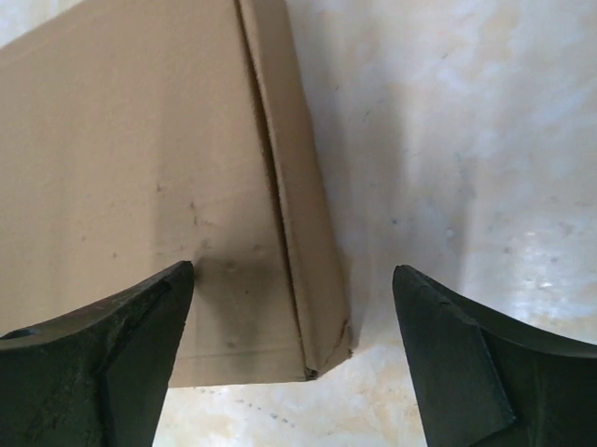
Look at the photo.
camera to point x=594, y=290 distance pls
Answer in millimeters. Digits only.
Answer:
155
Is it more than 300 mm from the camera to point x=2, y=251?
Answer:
No
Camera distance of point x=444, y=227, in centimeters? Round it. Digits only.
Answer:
18
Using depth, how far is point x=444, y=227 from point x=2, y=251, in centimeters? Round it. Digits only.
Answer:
23
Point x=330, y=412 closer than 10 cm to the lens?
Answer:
No
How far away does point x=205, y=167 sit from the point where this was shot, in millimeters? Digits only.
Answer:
147
